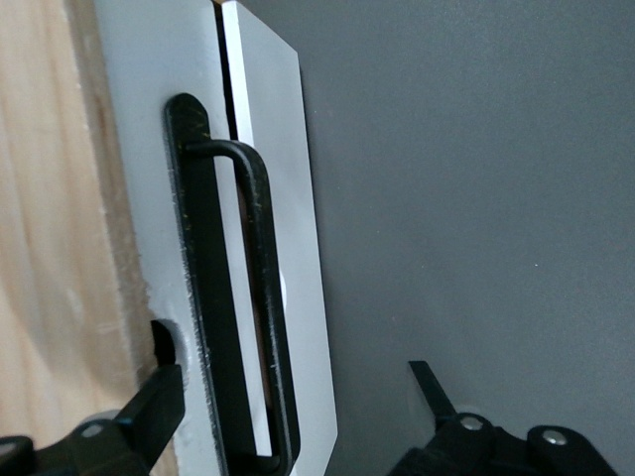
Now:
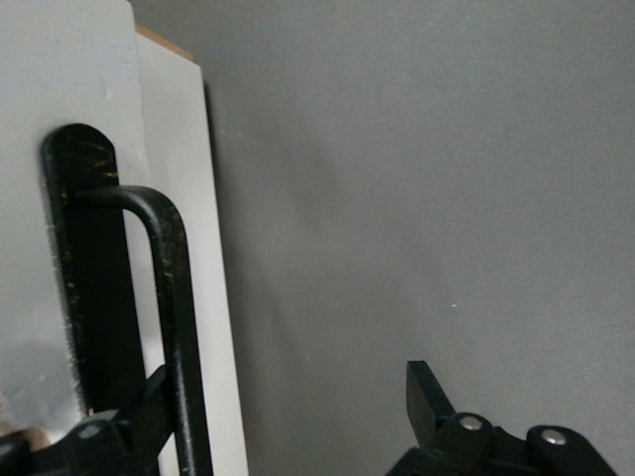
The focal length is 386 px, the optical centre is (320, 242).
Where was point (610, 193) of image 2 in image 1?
out of view
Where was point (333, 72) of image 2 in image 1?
[419, 51]
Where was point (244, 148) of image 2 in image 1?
[334, 125]
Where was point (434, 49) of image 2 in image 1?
[516, 24]
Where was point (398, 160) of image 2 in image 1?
[480, 130]
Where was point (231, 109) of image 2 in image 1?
[323, 90]
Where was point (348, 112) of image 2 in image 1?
[433, 87]
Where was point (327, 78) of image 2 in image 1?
[414, 57]
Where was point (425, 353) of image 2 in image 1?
[505, 311]
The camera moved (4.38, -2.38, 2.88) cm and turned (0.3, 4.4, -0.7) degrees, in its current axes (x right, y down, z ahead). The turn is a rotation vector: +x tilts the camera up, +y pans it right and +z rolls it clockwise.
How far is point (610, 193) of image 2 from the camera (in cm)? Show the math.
Match in image 1: out of view, so can't triangulate
Depth ≈ 24.0 cm
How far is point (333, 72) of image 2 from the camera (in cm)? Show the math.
Match in image 1: (419, 51)
Lens distortion: small
With the camera's turn undone = (419, 51) rotated by (-0.3, -4.4, 0.7) degrees = (390, 58)
Shift in x = 390 − 333 = 57 px
Pixels from centre = 390 − 320 = 70 px
Depth = (focal length × move right − pixels from centre × move ahead) / shift = (386 × 4.38 − 70 × 2.88) / 57 = (1690.68 − 201.6) / 57 = 1489.08 / 57 = 26.1 cm
